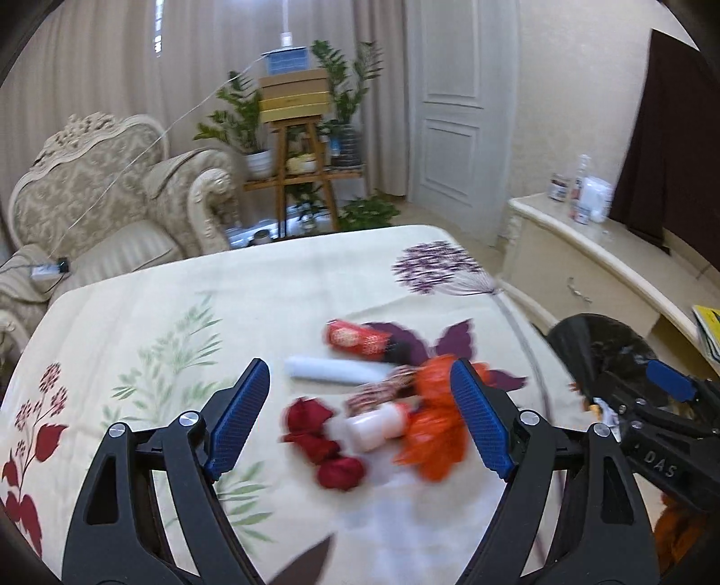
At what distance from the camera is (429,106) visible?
5.251 ft

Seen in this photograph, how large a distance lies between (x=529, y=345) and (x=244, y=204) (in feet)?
5.882

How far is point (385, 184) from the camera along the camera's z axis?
210.6 centimetres

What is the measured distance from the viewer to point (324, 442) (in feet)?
0.481

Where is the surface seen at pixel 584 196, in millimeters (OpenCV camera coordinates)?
(810, -343, 722)

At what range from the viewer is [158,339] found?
0.793ft

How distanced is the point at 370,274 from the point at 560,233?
756 millimetres

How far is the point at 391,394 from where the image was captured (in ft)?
0.617

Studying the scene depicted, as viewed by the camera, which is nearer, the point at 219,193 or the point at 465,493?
the point at 465,493

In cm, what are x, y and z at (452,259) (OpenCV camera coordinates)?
(11.6, -3.9, 33.9)

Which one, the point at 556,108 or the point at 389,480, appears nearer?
the point at 389,480

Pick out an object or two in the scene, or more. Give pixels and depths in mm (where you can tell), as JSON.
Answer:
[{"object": "wooden plant stand", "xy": [301, 157], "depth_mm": 1149}, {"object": "armchair", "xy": [112, 202]}, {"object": "white tube", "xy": [333, 368], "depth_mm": 208}, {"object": "floral tablecloth", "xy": [157, 306], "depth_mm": 284}, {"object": "orange plastic bag", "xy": [434, 432], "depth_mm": 141}, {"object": "small white bottle", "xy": [373, 425], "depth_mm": 158}]

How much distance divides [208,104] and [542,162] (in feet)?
6.290

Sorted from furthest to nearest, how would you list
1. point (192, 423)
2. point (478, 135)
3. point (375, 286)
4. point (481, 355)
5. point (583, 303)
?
point (478, 135), point (583, 303), point (375, 286), point (481, 355), point (192, 423)

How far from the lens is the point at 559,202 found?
0.868 m

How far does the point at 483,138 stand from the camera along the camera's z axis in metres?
1.348

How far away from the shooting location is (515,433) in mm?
69

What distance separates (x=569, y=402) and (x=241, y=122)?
4.758 feet
